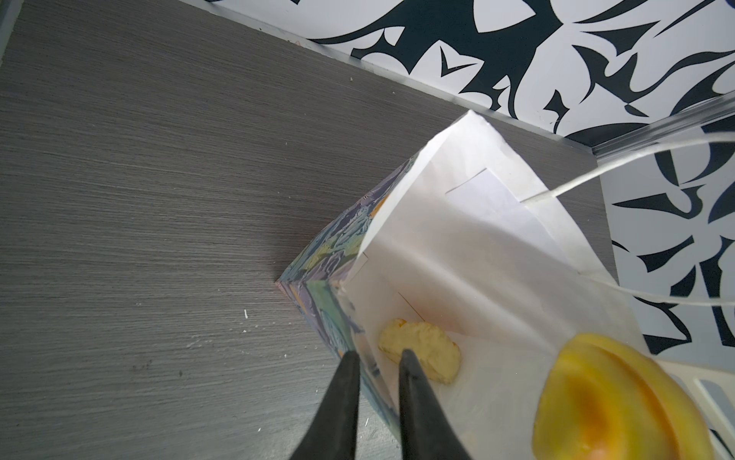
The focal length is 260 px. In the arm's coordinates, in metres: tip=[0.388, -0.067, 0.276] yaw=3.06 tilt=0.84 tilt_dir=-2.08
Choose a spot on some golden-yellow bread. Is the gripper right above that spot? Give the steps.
Golden-yellow bread: pixel (422, 337)
Where the gripper would land: (365, 366)
Offset right in the picture ≈ 0.117 m
Offset up in the picture ≈ -0.010 m, ignoring height (the point only appears above the landing spot because of the viewpoint)
Picture right, in the arm's axes = (cos(yaw), sin(yaw)) = (cos(3.06), sin(3.06)) = (-0.997, 0.082)
Picture up, in the arm's axes = (-sin(yaw), cos(yaw)) = (-0.082, -0.997)
Move = offset right * picture right + offset up * picture up = 0.117 * (-0.997, 0.082) + (-0.010) * (-0.082, -0.997) = (-0.116, 0.020) m
Goal = tip + move = (0.388, -0.067) + (-0.116, 0.020) = (0.272, -0.047) m
Length of the move = sqrt((-0.116)^2 + 0.020^2) = 0.118 m
Lined up (within 0.02 m)? 0.118 >= 0.02, so no
